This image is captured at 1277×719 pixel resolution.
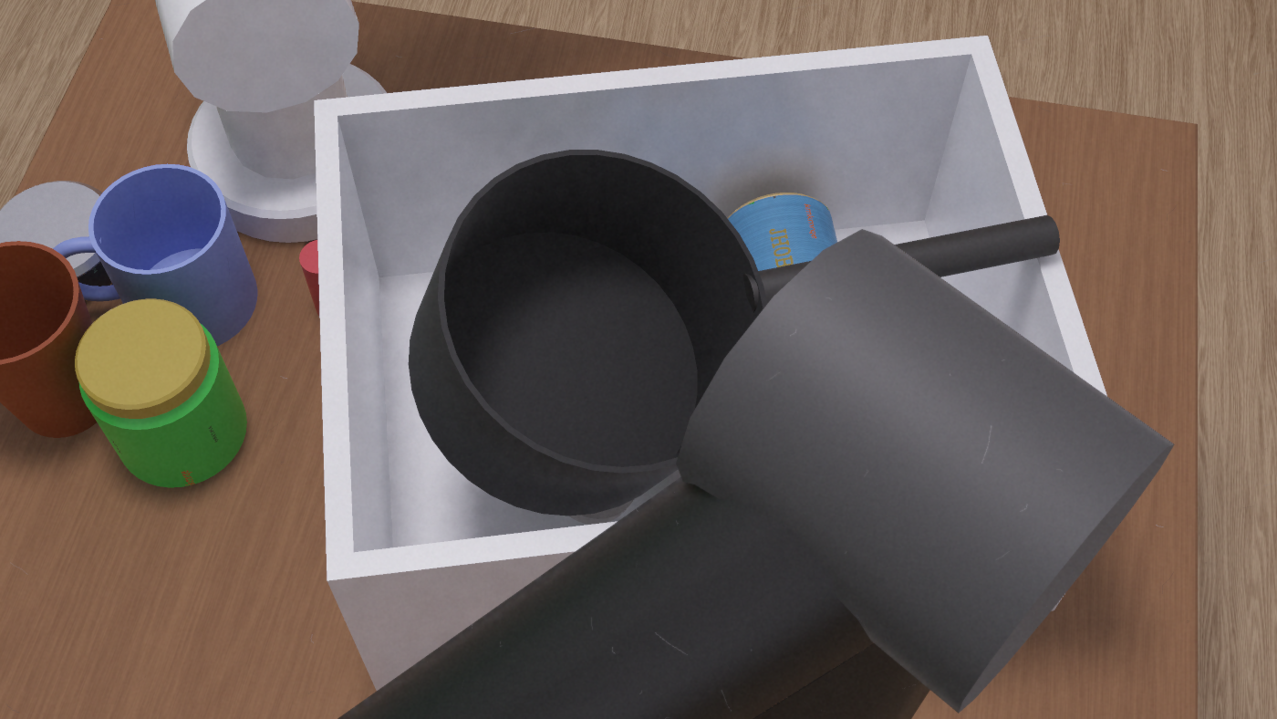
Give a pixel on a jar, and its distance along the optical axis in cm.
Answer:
(160, 392), 85.3 cm

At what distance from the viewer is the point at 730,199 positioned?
988 mm

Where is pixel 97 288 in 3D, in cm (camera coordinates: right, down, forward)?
(-35.0, -4.6, 97.7)

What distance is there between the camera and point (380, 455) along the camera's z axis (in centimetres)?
90.1

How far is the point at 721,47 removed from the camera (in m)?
1.92

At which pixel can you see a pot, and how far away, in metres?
(603,324), 0.838 metres

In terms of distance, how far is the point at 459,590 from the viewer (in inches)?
29.69

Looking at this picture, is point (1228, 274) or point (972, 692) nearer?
point (972, 692)

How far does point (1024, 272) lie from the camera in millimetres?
843

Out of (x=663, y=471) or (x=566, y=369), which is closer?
(x=663, y=471)

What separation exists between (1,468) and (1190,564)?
734 mm

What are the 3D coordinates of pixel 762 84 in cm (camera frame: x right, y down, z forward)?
(7.3, -16.3, 89.4)

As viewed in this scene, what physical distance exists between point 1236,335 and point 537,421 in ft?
3.80

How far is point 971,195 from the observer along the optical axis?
0.93 metres

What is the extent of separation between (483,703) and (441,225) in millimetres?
645

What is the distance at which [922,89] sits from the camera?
3.010 ft

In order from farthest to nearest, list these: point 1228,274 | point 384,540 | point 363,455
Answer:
point 1228,274 > point 384,540 > point 363,455

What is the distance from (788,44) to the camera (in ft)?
6.31

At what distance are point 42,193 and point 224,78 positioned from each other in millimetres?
200
